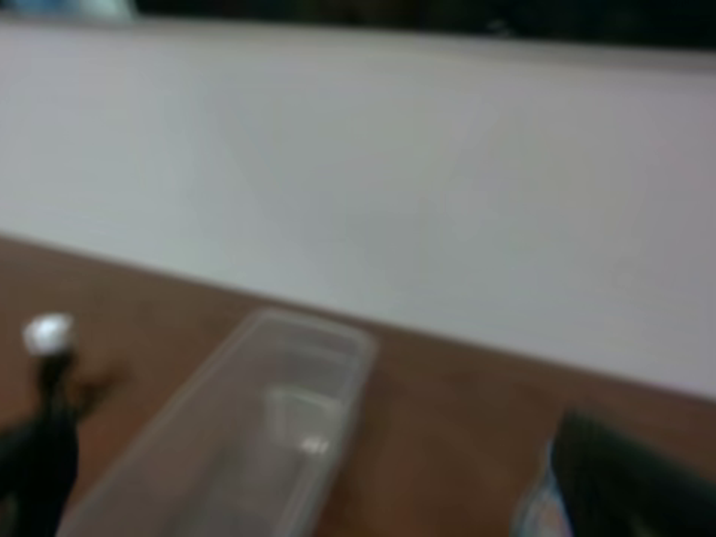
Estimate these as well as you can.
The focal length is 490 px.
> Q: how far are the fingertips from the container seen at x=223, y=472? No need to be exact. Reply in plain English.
15 inches.
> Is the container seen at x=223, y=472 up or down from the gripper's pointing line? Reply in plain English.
Go down.
